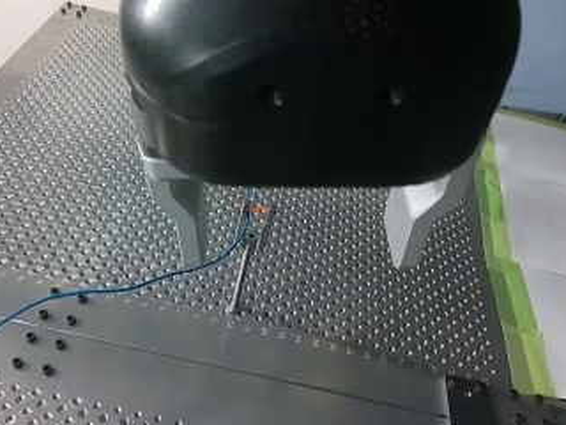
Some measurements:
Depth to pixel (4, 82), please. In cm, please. 83.8
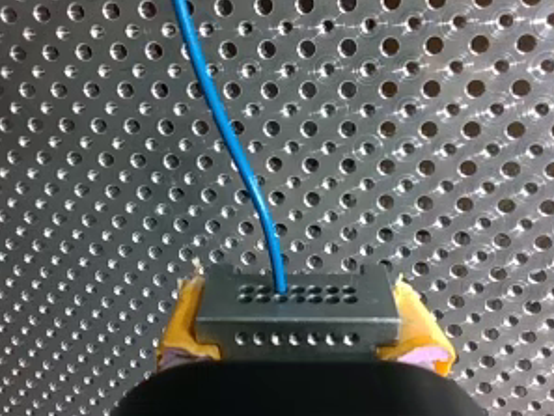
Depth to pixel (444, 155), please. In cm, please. 28.3
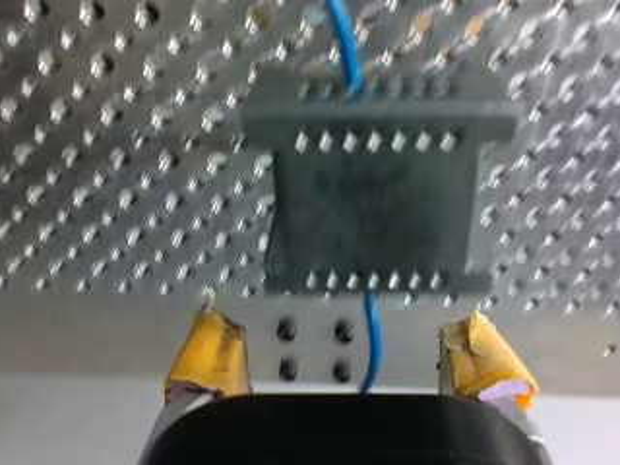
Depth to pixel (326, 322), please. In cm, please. 30.0
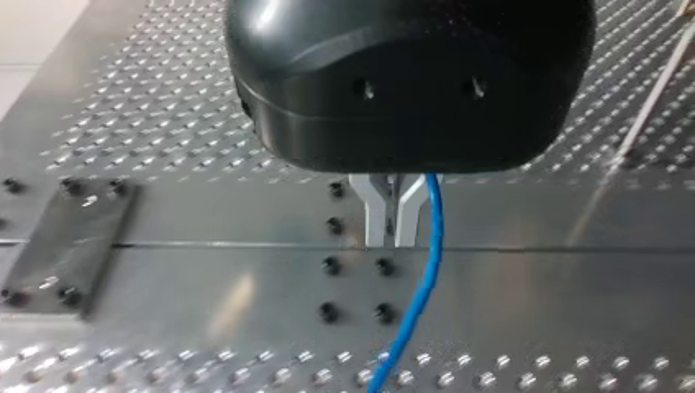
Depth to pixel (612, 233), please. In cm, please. 30.6
